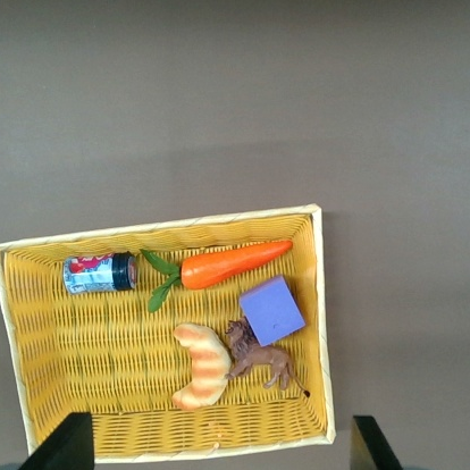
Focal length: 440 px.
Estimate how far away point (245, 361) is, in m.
0.557
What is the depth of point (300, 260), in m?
0.556
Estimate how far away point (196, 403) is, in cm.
56.9
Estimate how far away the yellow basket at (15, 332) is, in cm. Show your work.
Real size: about 38.7 cm
Edges: (13, 362), (326, 323)
Size in pixels = sqrt((326 - 13)^2 + (362 - 323)^2) = 315 px
Depth = focal length * real size / size in pixels = 440 * 38.7 / 315 = 54.1 cm
